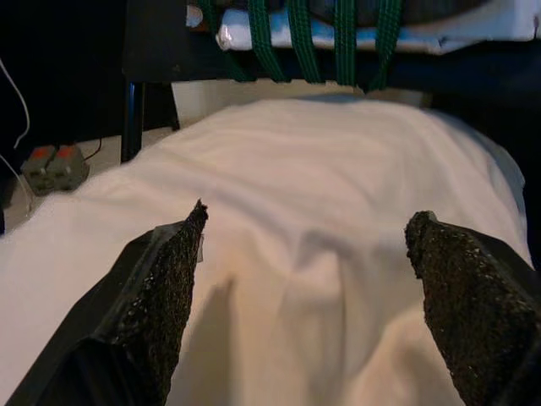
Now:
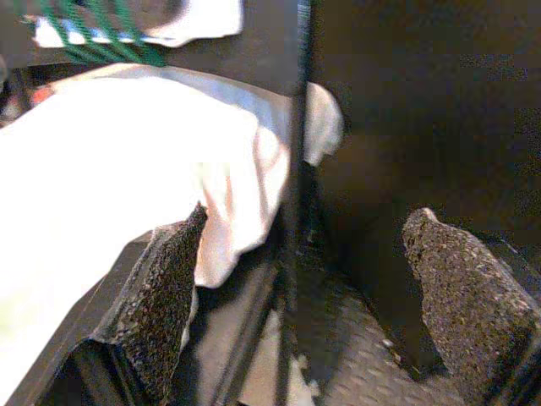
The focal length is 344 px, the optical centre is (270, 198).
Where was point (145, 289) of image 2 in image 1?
on the gripper
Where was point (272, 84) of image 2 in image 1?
out of view
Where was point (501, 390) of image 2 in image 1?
on the gripper
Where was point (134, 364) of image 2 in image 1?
on the gripper
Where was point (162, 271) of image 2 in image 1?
on the gripper
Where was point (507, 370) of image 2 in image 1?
on the gripper
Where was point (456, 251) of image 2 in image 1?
on the gripper
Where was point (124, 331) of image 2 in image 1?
on the gripper
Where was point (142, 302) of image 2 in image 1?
on the gripper
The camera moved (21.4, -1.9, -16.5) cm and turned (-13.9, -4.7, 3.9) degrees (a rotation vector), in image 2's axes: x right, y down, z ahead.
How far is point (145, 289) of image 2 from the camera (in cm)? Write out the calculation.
In image 1: it moves with the camera, so can't triangulate
Estimated depth ≈ 7.0 cm
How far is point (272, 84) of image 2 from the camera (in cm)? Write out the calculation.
In image 1: out of view, so can't triangulate
Estimated depth ≈ 36.3 cm
